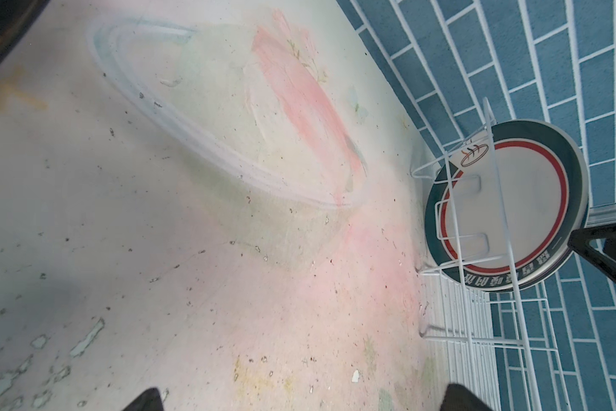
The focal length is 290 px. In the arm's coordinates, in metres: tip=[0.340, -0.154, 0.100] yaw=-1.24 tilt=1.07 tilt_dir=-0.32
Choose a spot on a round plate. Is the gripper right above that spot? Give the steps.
Round plate: at (541, 165)
Going straight down, the gripper lands at: (179, 365)
Gap right in the image: about 0.306 m
Gap up in the image: about 0.173 m
Image right, in the arm's axes = (cos(yaw), sin(yaw)) = (cos(-1.24), sin(-1.24)) = (0.325, -0.946)
Image up, in the arm's axes = (-sin(yaw), cos(yaw)) = (0.946, 0.325)
Move = gap right * image right + gap up * image up = 0.306 * (0.325, -0.946) + 0.173 * (0.946, 0.325) = (0.263, -0.233) m
Target = tip + move = (0.340, -0.154) + (0.263, -0.233) = (0.603, -0.387) m
Distance to move = sqrt(0.263^2 + (-0.233)^2) = 0.351 m
Lined up (within 0.02 m)? 0.351 >= 0.02, so no
